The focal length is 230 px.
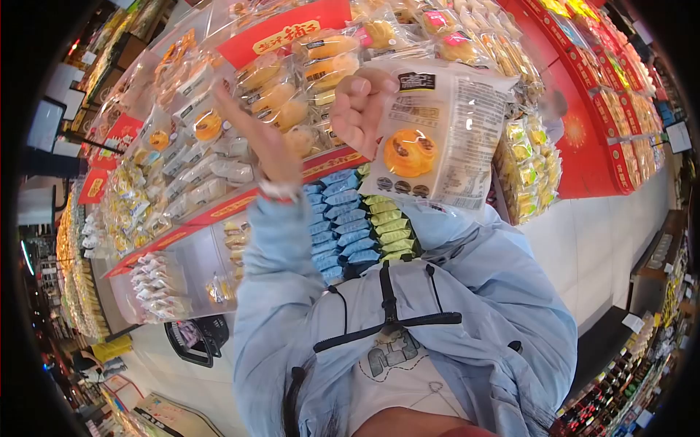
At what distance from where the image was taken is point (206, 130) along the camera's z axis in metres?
0.338

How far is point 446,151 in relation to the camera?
0.137 m

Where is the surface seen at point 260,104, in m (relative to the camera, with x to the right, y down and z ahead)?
(-0.220, -0.266, 0.393)

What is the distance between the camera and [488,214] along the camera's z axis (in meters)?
0.309

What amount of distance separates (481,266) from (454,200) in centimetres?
10.8

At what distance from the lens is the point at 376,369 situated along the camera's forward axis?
185 mm

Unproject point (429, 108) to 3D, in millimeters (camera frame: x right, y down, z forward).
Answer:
(42, -76, 124)

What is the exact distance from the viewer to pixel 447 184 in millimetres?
154

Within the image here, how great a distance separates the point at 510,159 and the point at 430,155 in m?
0.497

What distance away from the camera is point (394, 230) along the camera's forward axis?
55.5 centimetres

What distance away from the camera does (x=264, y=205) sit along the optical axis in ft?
0.892

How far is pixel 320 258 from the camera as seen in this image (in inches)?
22.72

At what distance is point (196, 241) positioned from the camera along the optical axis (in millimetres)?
716

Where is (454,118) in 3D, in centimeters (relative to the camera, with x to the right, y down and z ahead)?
(5.8, -7.0, 12.3)
